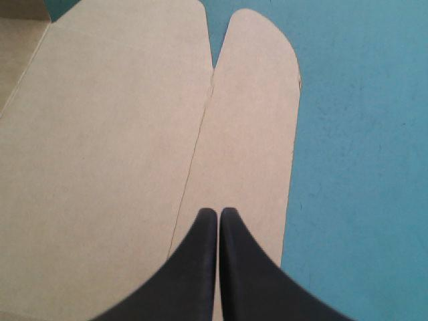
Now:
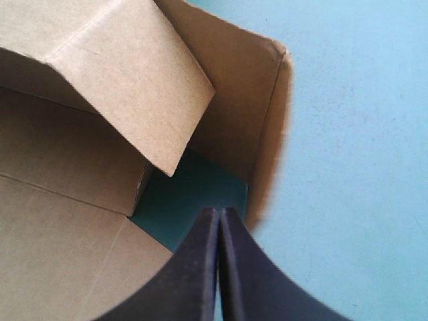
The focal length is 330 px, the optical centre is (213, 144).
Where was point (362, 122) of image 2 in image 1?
[370, 127]
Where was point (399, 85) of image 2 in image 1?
[411, 84]
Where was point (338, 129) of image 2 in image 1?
[344, 135]
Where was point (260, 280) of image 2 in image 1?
on the gripper
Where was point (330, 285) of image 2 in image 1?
hidden
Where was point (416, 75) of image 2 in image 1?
out of view
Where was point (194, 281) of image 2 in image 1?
on the gripper
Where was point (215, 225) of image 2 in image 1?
on the gripper
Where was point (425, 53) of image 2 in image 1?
out of view
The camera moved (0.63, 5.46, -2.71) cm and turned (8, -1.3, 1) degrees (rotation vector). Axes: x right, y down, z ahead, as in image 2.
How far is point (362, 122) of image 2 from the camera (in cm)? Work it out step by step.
Match in image 1: (370, 127)
Lens distortion: small
Corrected for the turn = (370, 127) rotated by (-8, 1.3, -1) degrees = (380, 170)
Disparity in y = 170 − 122 = 48 px
Pixels from centre = 170 − 144 = 26 px
Depth = (focal length × move down − pixels from centre × move ahead) / disparity = (330 × 5.46 − 26 × (-2.71)) / 48 = (1801.8 − (-70.46)) / 48 = 1872.26 / 48 = 39.0 cm
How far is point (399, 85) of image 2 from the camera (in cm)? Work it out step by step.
Match in image 1: (411, 84)
Lens distortion: small
Corrected for the turn = (411, 84) rotated by (-8, 1.3, -1) degrees = (417, 127)
Disparity in y = 127 − 85 = 42 px
Pixels from centre = 127 − 144 = -17 px
Depth = (focal length × move down − pixels from centre × move ahead) / disparity = (330 × 5.46 − (-17) × (-2.71)) / 42 = (1801.8 − 46.07) / 42 = 1755.73 / 42 = 41.8 cm
